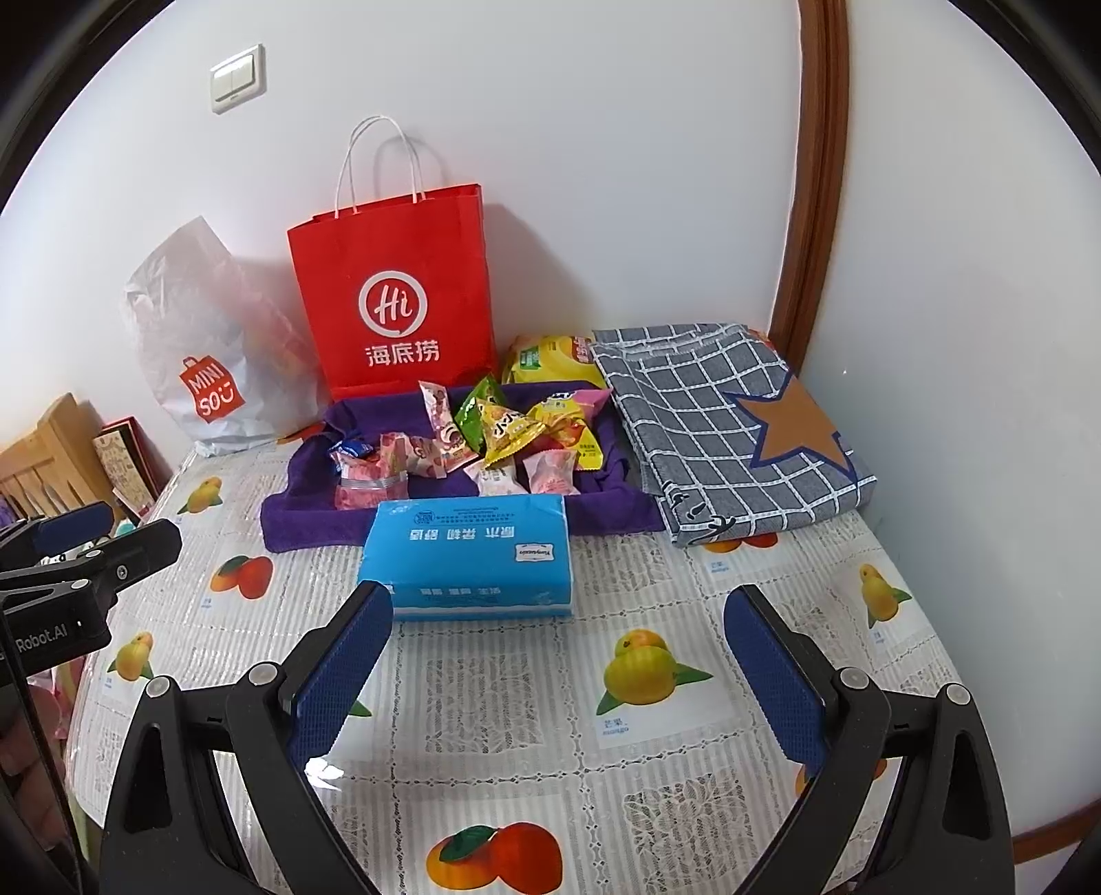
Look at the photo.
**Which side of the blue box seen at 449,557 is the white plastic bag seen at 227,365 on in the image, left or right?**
Left.

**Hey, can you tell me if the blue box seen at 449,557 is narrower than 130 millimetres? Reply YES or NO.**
YES.

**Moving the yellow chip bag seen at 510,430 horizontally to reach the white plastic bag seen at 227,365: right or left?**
Left.

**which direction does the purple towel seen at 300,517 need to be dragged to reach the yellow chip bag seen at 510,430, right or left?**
Right.

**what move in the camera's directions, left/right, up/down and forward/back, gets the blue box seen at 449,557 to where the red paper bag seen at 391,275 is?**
108 millimetres left, 276 millimetres up and 122 millimetres forward.

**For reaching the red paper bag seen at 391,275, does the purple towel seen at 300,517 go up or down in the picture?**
Up.

